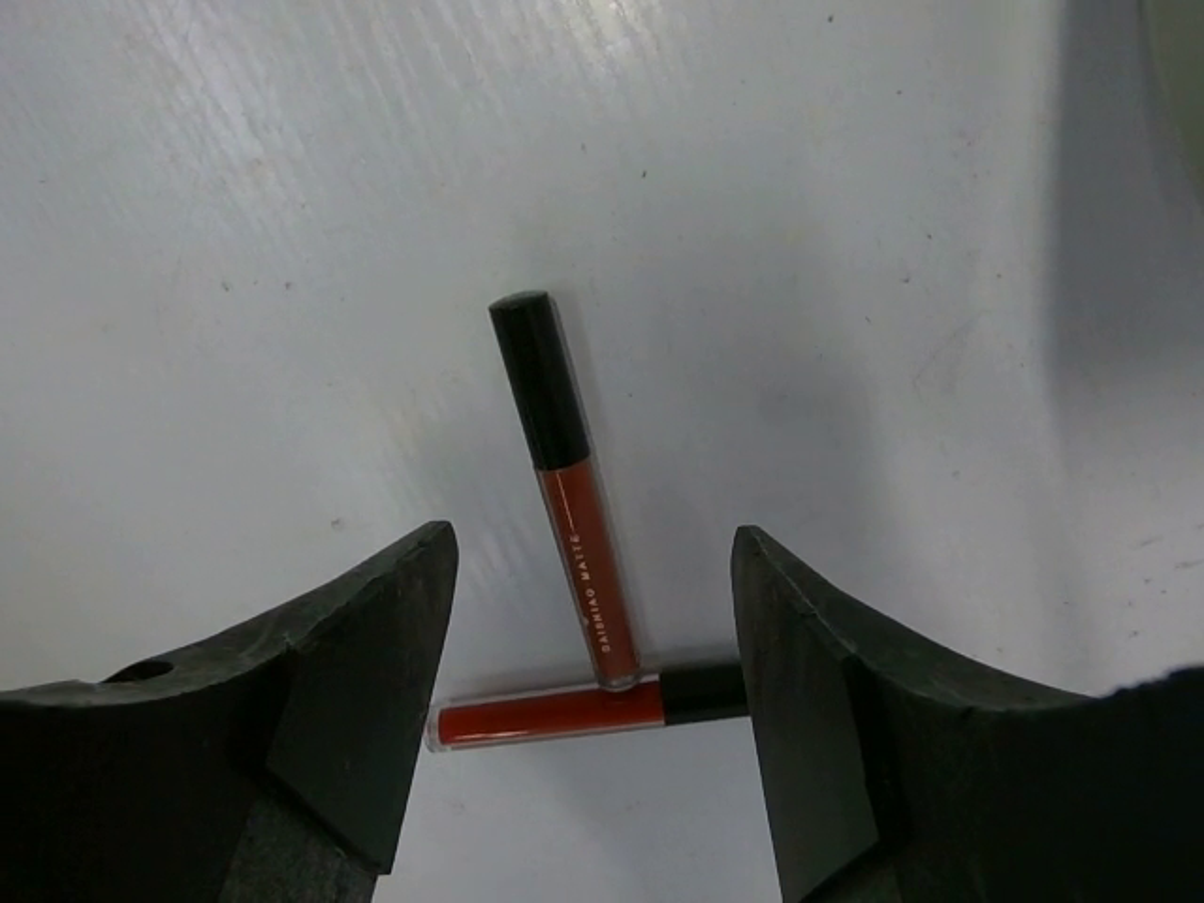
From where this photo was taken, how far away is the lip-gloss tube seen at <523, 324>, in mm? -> Somewhere near 156mm.
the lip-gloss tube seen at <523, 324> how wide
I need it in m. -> Maybe 0.013m.
